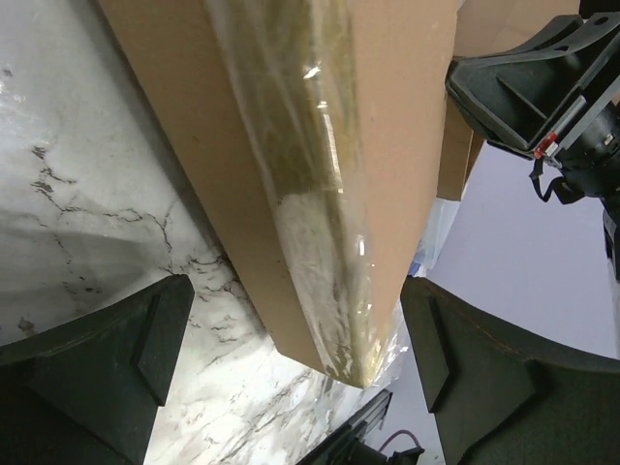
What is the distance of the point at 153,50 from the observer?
0.328 ft

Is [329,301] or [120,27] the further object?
[329,301]

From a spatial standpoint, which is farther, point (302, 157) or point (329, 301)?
point (329, 301)

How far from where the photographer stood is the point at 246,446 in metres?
0.284

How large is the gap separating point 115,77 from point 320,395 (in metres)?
0.379

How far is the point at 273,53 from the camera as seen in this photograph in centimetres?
8.7

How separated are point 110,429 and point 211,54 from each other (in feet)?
0.311

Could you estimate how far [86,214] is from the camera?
123 millimetres

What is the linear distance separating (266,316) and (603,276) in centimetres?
85.3

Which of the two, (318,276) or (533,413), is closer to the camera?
(533,413)

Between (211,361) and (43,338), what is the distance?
0.444ft

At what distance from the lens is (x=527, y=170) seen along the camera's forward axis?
87.2cm

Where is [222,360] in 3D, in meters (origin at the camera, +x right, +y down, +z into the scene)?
(-0.053, 0.072, 0.221)

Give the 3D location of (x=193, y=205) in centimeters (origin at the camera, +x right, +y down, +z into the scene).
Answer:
(-5.2, -1.4, 16.5)

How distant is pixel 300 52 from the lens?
8.6 centimetres

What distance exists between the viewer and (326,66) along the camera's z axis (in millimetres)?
91

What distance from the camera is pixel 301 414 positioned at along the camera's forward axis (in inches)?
14.82

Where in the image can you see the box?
[387, 145]
